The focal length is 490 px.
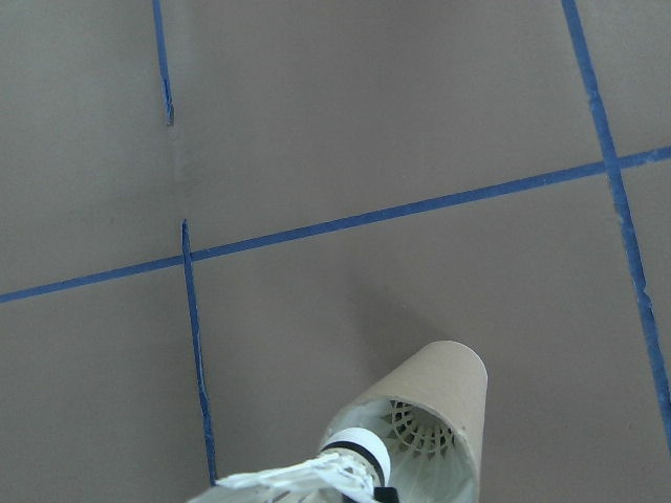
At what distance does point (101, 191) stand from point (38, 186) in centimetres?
8.9

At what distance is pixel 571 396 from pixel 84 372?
0.470 metres

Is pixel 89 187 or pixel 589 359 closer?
pixel 589 359

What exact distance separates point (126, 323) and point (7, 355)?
0.166 m

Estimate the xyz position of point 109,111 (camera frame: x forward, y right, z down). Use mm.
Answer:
(532, -243, -160)

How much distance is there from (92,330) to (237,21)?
0.352 m

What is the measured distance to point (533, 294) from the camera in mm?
395

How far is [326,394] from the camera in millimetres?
442

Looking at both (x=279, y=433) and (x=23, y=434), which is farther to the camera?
(x=23, y=434)

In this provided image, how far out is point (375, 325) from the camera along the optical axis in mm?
432

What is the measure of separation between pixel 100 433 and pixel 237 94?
1.227ft

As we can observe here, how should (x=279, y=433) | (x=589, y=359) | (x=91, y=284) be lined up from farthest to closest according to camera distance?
(x=91, y=284) > (x=279, y=433) > (x=589, y=359)

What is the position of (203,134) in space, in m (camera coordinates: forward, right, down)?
(0.495, -0.131, -0.126)

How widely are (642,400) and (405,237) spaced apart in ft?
0.716

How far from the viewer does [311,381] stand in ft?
1.464

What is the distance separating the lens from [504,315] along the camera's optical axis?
40.0cm

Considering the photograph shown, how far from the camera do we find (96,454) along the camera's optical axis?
0.511 meters

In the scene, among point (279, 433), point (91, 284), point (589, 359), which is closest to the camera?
point (589, 359)

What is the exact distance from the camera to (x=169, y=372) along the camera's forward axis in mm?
491

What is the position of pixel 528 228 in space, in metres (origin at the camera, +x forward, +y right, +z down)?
(0.398, 0.156, -0.025)

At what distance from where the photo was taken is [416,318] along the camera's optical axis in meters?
0.422

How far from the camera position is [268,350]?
18.15 inches

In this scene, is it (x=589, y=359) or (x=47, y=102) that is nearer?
(x=589, y=359)
